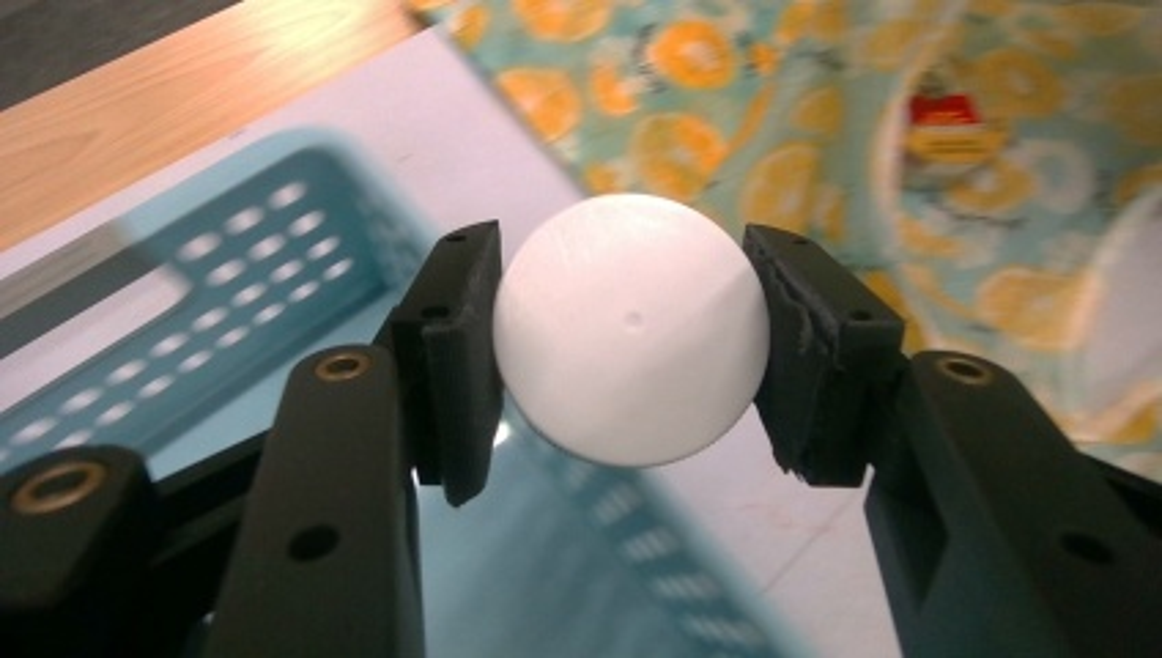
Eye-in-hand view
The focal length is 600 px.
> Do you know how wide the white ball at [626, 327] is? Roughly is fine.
roughly 4cm
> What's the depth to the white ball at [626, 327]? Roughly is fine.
roughly 8cm
